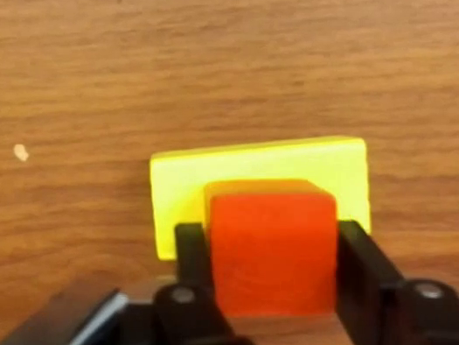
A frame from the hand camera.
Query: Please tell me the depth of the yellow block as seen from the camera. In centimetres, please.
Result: Around 17.6 cm
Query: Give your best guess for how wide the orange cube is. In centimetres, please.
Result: Around 3.1 cm
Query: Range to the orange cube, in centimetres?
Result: Around 15.7 cm
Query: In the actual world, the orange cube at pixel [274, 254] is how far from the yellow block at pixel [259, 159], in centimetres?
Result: Around 3.1 cm
